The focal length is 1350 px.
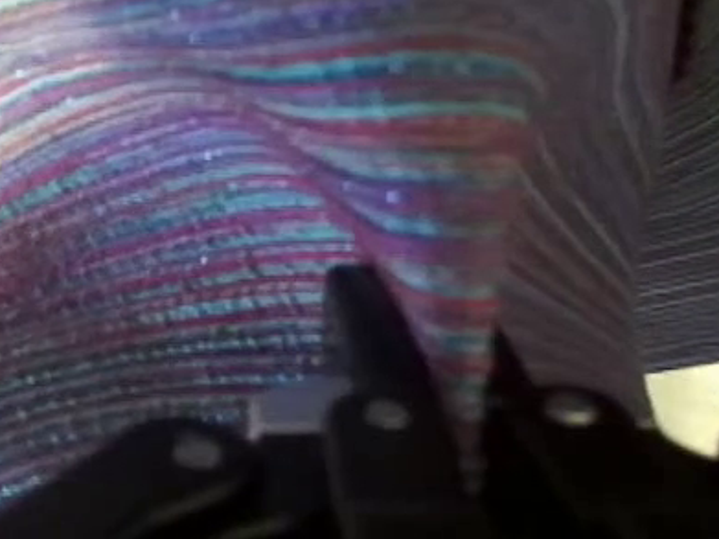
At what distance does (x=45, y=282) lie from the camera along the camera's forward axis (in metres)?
0.153

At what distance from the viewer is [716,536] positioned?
0.351ft

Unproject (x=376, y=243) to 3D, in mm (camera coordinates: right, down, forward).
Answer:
(1, -3, 150)

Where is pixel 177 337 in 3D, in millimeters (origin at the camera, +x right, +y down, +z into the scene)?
(-21, 8, 154)

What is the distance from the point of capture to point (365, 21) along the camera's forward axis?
146 mm

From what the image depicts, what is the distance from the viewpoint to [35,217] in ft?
0.502

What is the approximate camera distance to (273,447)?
13.1 centimetres

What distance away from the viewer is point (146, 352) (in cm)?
15.4

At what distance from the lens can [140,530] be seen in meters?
0.109

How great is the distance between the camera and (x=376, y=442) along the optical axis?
0.404 ft

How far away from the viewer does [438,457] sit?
0.398ft
